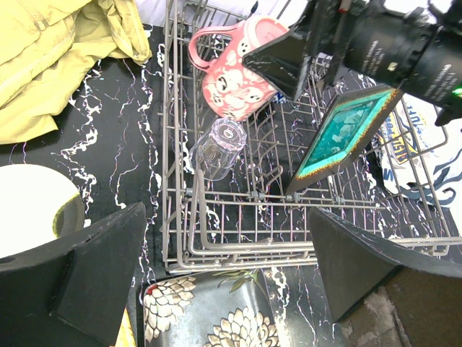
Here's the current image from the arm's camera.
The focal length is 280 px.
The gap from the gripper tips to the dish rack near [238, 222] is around 352 mm.
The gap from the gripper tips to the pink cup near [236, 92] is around 235 mm.
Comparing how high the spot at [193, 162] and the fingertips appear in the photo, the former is higher.
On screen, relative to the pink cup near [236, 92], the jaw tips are lower.
